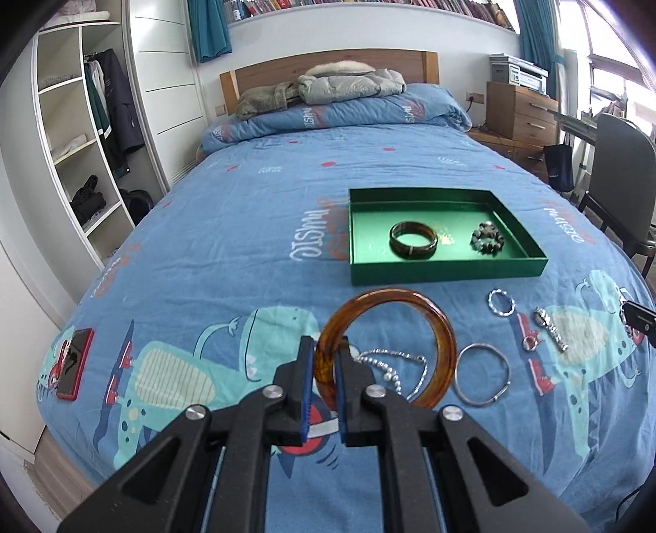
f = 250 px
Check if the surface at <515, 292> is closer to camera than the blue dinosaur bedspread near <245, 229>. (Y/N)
Y

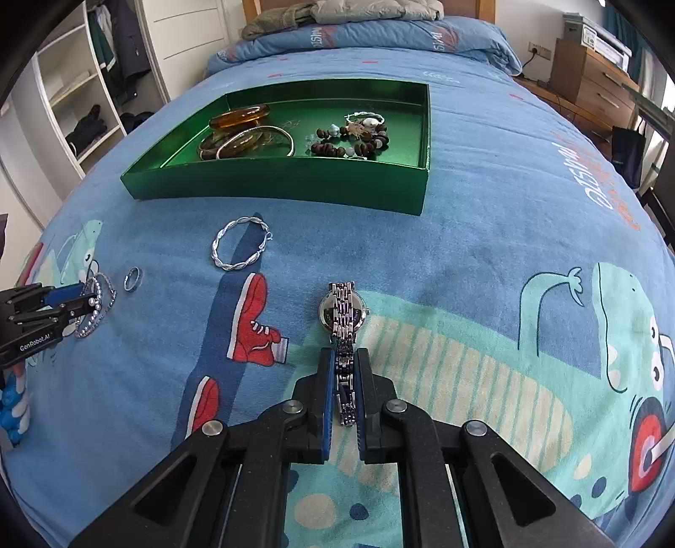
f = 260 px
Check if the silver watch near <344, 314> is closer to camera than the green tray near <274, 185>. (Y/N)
Y

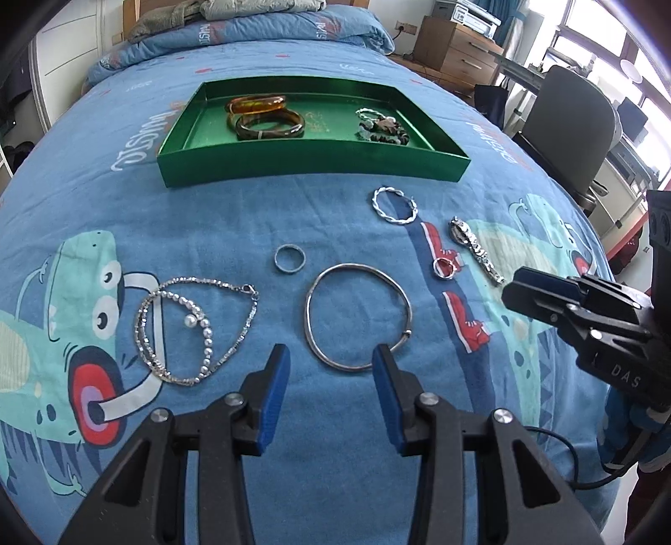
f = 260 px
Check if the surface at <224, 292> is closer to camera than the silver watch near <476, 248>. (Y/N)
Y

